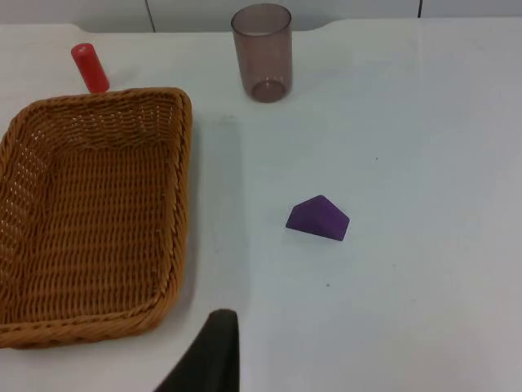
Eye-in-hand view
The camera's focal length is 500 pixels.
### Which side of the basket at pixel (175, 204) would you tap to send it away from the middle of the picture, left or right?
right

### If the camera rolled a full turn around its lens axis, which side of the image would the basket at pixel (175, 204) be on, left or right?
left

